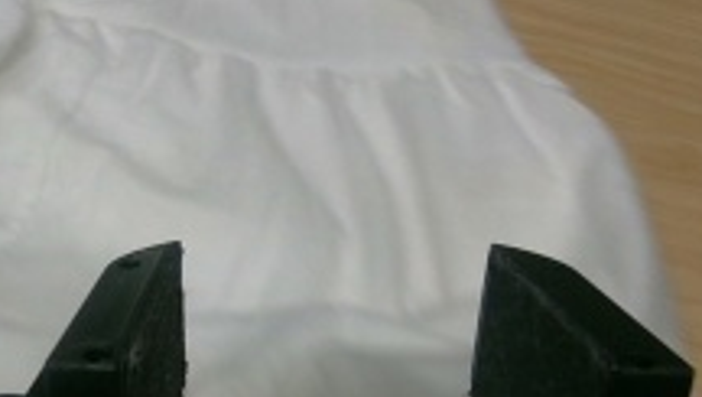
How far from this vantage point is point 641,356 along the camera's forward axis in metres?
0.078

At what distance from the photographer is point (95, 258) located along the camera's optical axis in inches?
9.99

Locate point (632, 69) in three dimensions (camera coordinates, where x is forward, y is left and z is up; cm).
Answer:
(37.6, -13.7, 6.2)

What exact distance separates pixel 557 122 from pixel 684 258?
0.263 ft

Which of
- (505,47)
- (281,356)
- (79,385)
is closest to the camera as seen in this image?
(79,385)

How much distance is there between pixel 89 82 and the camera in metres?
0.317

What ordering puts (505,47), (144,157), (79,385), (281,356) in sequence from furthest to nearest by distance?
(505,47) > (144,157) > (281,356) > (79,385)

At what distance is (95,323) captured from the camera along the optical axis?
7.9cm

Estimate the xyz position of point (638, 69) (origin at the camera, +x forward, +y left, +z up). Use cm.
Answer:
(37.7, -14.0, 6.2)

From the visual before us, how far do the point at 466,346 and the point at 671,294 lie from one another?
8.6 cm

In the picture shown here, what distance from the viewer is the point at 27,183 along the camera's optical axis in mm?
273

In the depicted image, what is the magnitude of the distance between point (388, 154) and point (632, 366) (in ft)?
0.784

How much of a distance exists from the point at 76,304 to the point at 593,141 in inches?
9.02

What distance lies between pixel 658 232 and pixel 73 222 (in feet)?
0.767

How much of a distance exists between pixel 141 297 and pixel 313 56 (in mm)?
273

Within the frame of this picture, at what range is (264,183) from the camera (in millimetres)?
290

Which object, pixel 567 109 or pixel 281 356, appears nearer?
pixel 281 356

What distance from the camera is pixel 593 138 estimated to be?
1.081 ft

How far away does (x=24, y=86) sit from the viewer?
31.2cm

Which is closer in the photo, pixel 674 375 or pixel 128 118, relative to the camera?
pixel 674 375

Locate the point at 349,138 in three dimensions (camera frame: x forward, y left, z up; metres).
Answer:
(0.315, 0.002, 0.026)

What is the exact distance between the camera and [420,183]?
30.3 cm
